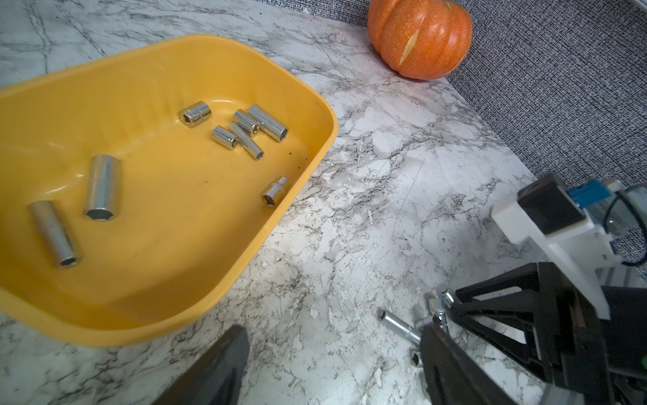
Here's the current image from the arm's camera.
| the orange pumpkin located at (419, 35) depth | 0.402 m |
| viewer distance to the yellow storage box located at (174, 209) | 0.181 m |
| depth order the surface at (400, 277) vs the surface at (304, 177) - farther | the surface at (400, 277) |
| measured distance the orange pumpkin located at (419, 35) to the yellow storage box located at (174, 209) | 0.460 m |
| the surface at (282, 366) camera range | 0.160 m |
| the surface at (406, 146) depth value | 0.360 m |
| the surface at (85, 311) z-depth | 0.130 m |
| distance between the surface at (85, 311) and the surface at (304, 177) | 0.150 m |
